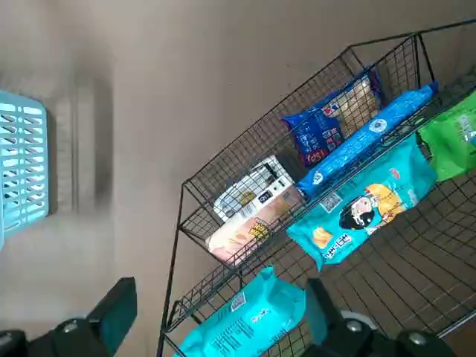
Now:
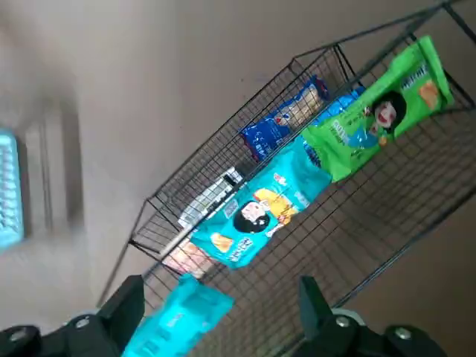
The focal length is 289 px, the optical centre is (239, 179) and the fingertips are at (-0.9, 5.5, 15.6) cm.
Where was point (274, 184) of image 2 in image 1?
[389, 179]
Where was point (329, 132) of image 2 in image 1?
[453, 127]
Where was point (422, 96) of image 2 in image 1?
out of view
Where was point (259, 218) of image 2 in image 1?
[365, 214]
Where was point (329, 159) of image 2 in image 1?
[438, 156]
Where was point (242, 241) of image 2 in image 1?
[341, 237]
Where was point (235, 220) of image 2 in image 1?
[341, 215]
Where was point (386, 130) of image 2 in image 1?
out of view
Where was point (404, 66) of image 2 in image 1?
out of view
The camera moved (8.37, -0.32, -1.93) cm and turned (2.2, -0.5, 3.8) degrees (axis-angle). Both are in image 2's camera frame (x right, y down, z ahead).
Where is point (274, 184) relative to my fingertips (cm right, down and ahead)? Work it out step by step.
Match in image 1: (389, 179)
Lens distortion: small
Corrected for the turn = (389, 179) rotated by (-2.2, 0.5, -3.8) degrees = (392, 180)
Disparity in x = 392 - 274 = 118 px
Pixels from centre = 392 - 239 = 153 px
Depth = (focal length * move right - pixels from centre * move ahead) / disparity = (289 * 8.37 - 153 * (-1.93)) / 118 = (2418.93 - (-295.29)) / 118 = 2714.22 / 118 = 23.0 cm
Right of the camera = (x - centre x) * depth / focal length = (274 - 239) * 23.0 / 289 = 2.8 cm
Down from the camera = (y - centre y) * depth / focal length = (184 - 179) * 23.0 / 289 = 0.4 cm
Offset = (right, down, depth) - fingertips = (2.8, 0.4, 23.0) - (-0.9, 5.5, 15.6) = (3.7, -5.1, 7.4) cm
Would the fingertips close on that exact spot? no
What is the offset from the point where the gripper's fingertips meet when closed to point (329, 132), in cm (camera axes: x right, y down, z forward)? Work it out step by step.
Match in image 1: (453, 127)
Lens distortion: small
Corrected for the turn = (453, 127) rotated by (-2.2, 0.5, -3.8) degrees = (452, 124)
Disparity in x = 452 - 329 = 123 px
Pixels from centre = 452 - 239 = 213 px
Depth = (focal length * move right - pixels from centre * move ahead) / disparity = (289 * 8.37 - 213 * (-1.93)) / 123 = (2418.93 - (-411.09)) / 123 = 2830.02 / 123 = 23.0 cm
Right of the camera = (x - centre x) * depth / focal length = (329 - 239) * 23.0 / 289 = 7.2 cm
Down from the camera = (y - centre y) * depth / focal length = (132 - 179) * 23.0 / 289 = -3.7 cm
Offset = (right, down, depth) - fingertips = (7.2, -3.7, 23.0) - (-0.9, 5.5, 15.6) = (8.1, -9.2, 7.4) cm
Would the fingertips close on that exact spot? no
